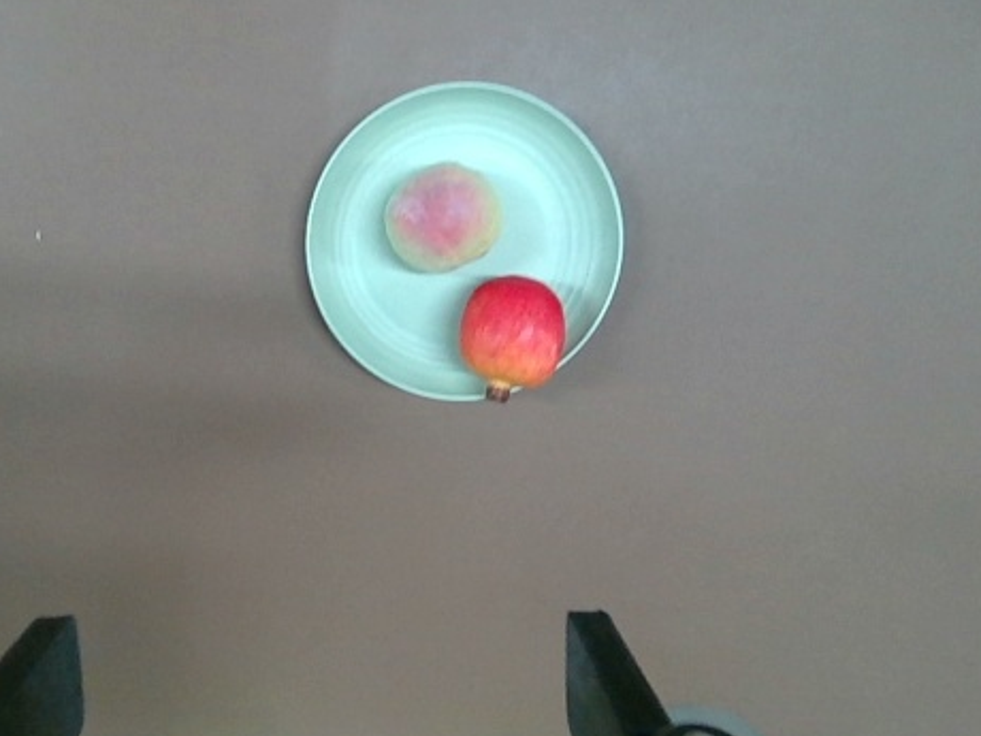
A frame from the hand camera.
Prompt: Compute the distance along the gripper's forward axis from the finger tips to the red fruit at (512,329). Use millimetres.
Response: 382 millimetres

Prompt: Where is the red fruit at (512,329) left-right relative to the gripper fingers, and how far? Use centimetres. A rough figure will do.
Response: right by 10 centimetres

